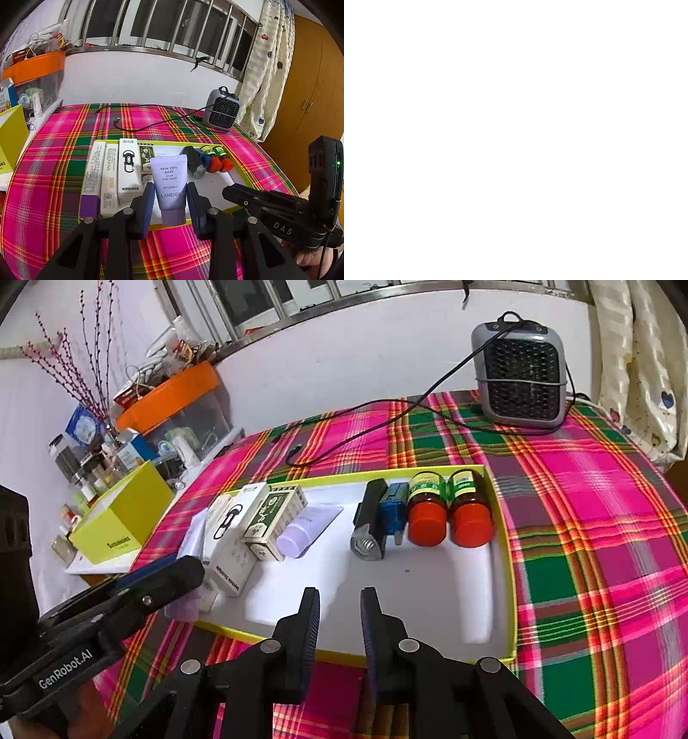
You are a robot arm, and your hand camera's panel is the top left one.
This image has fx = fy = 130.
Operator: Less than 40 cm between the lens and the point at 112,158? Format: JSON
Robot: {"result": true}
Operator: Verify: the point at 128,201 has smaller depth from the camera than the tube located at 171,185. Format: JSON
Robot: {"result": false}
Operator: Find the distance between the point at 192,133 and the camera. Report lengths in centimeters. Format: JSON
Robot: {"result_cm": 37.5}
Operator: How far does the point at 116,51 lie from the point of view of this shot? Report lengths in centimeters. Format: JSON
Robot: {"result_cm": 42.0}
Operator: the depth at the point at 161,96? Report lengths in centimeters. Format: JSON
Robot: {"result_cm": 64.6}
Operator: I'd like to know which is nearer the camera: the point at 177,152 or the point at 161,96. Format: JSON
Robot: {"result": "point at 177,152"}
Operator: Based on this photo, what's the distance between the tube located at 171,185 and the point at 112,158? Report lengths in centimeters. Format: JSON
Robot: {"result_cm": 11.3}
